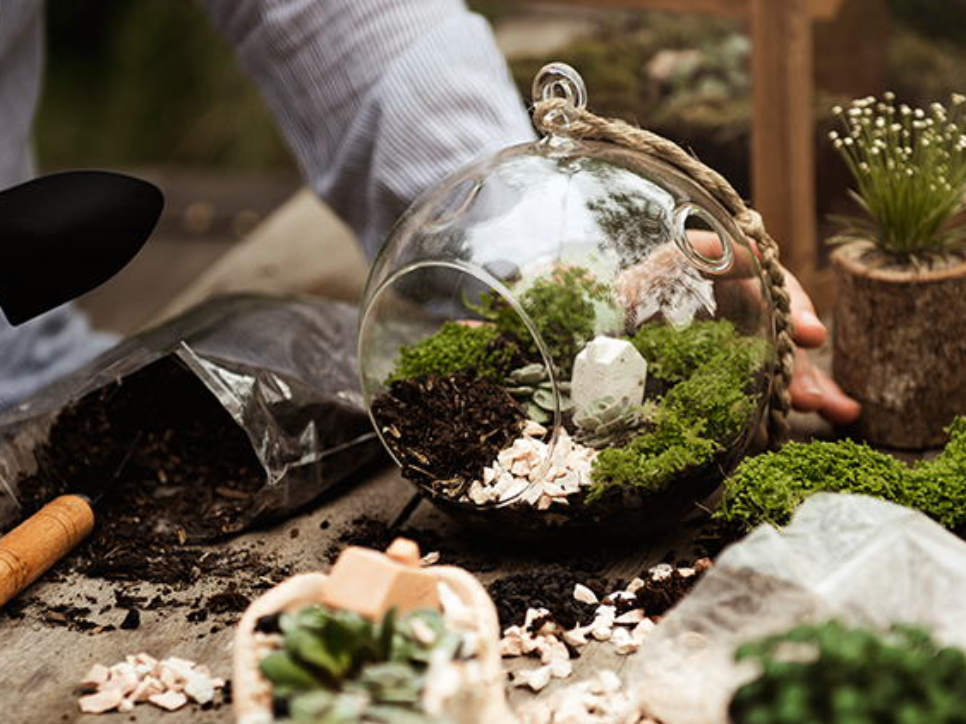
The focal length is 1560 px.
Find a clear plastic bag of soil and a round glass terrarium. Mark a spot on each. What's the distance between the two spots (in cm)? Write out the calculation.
Clear plastic bag of soil: pixel (199, 419), depth ≈ 82.6 cm
Round glass terrarium: pixel (565, 337), depth ≈ 68.0 cm
Difference across the image ≈ 18.2 cm
Depth difference = 82.6 − 68.0 = 14.6 cm
Straight-line distance = √(difference across the image² + depth difference²) = √(18.2² + 14.6²) = 23.3 cm
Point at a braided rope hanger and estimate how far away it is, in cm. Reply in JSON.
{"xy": [721, 191], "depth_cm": 73.7}
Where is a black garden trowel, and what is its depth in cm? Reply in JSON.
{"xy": [33, 246], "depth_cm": 71.5}
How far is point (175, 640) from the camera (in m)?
0.69
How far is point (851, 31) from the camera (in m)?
0.97
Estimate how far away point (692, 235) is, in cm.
72.7
